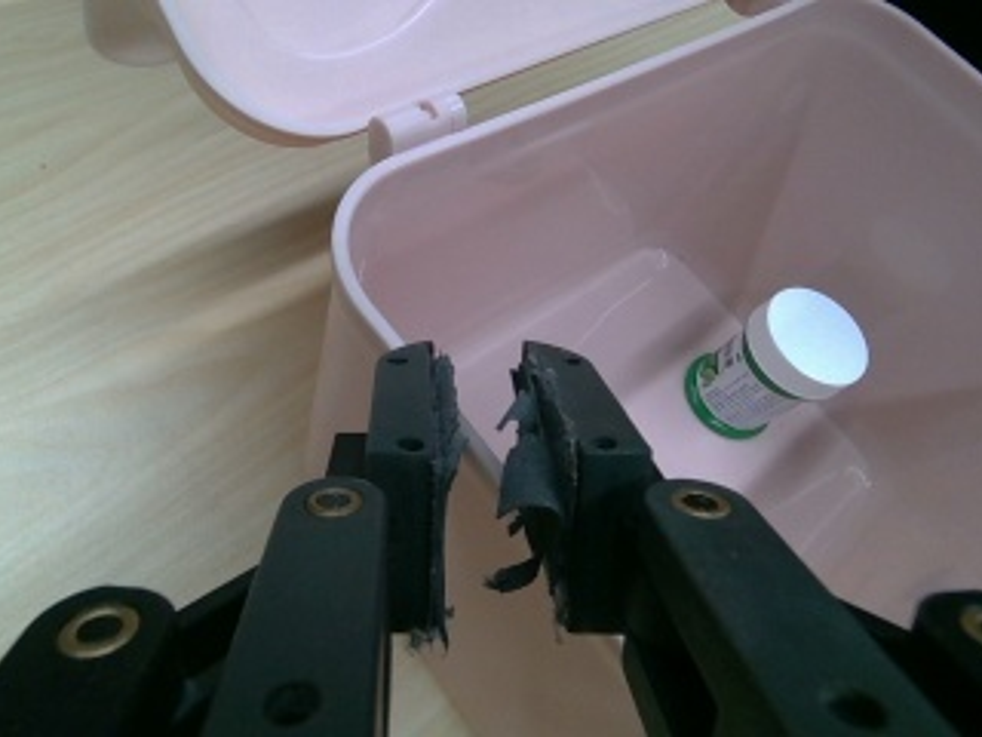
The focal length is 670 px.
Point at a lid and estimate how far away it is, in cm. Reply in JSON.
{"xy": [302, 66], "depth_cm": 18.2}
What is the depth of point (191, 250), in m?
0.259
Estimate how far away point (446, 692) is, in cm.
20.5
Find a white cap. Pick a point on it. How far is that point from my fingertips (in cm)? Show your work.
Where the fingertips would meet: at (480, 412), depth ≈ 11.4 cm
White cap: at (805, 339), depth ≈ 23.3 cm
Forward = object depth - fingertip depth = 23.3 - 11.4 = 11.9 cm
Right of the fingertips ≈ 12.4 cm
Down from the fingertips ≈ -1.8 cm
Total distance = √(forward² + right² + down²) = √(11.9² + 12.4² + (-1.8)²) = 17.3 cm
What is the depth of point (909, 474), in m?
0.271
